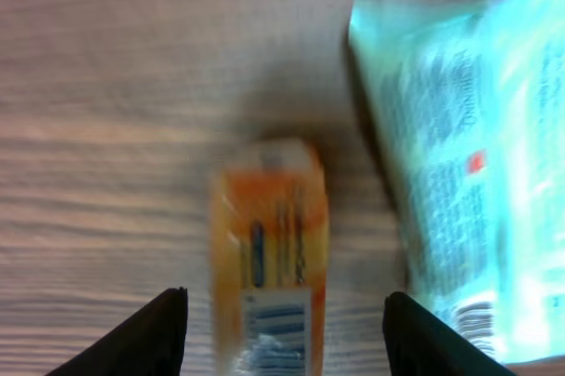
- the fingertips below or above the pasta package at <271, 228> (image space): below
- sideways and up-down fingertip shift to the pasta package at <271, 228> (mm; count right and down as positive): -4, -26
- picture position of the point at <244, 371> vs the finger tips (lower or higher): lower
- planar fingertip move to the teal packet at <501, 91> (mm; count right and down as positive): 56, -55
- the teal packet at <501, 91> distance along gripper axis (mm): 21
